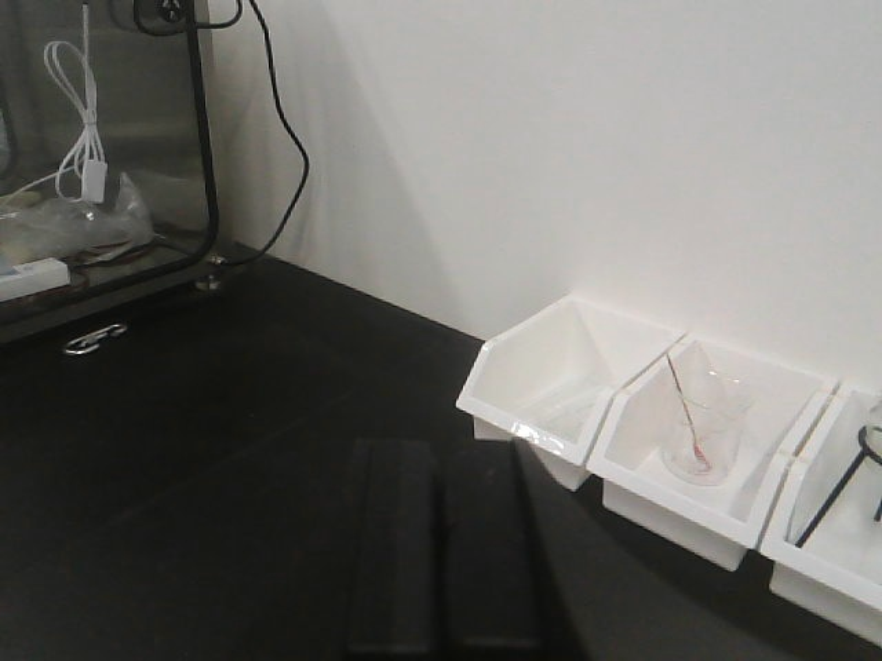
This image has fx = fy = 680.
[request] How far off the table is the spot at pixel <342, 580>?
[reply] approximately 40.1 cm
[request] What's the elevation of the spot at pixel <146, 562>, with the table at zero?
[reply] approximately 0.0 cm
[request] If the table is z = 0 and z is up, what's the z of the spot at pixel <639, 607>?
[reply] approximately 40.4 cm
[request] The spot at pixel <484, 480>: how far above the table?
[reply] approximately 39.8 cm
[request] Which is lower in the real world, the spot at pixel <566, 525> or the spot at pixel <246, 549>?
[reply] the spot at pixel <246, 549>
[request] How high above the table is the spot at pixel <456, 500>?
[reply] approximately 39.8 cm
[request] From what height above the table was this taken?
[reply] approximately 46.5 cm
